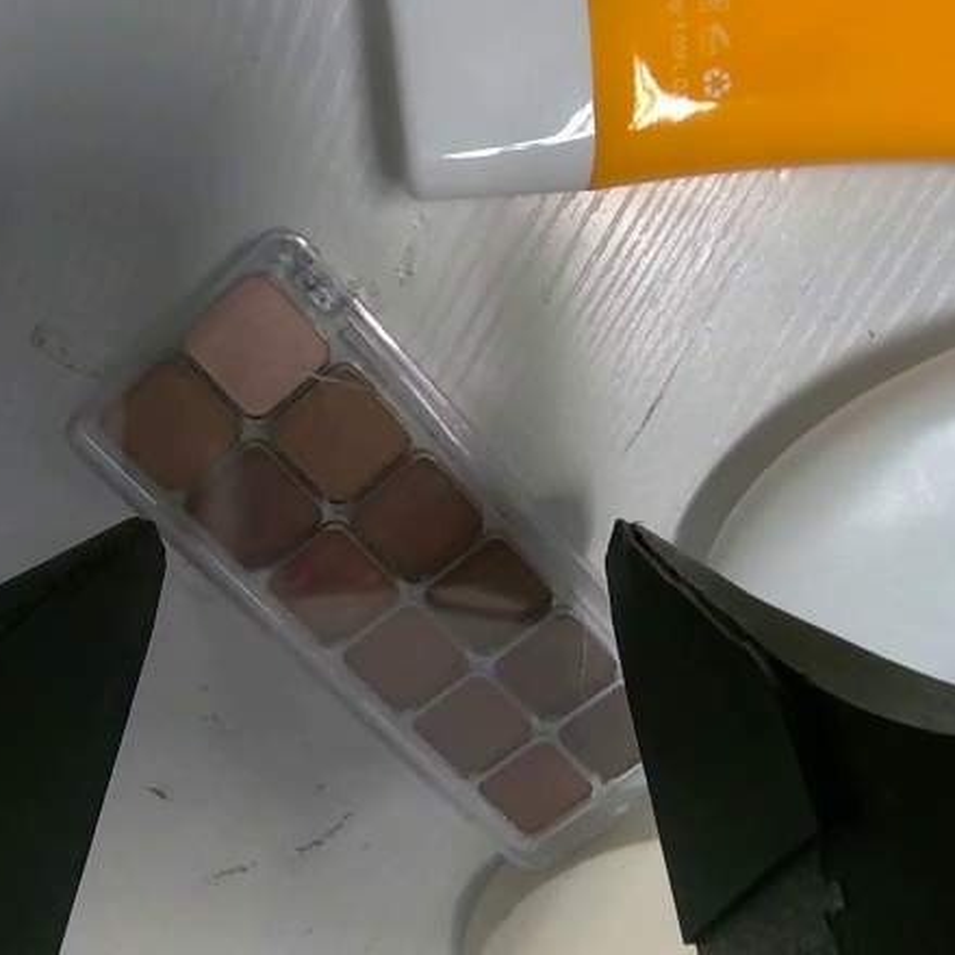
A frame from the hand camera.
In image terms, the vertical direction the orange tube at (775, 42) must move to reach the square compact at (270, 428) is down.
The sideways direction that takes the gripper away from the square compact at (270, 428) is right.
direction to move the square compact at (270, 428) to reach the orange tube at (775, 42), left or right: right
